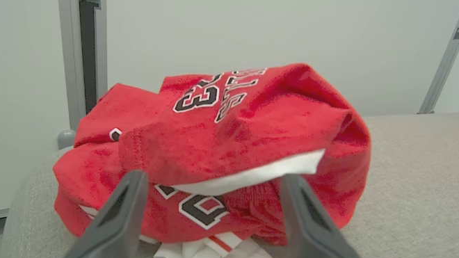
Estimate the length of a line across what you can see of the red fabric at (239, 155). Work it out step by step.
Actual size ≈ 21.3 cm
Edges: (56, 163), (370, 151)
Size in the image = √((370 − 56)² + (163 − 151)²) = 314 px
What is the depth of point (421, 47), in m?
0.959
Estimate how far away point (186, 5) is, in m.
0.642
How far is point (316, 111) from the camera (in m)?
0.176
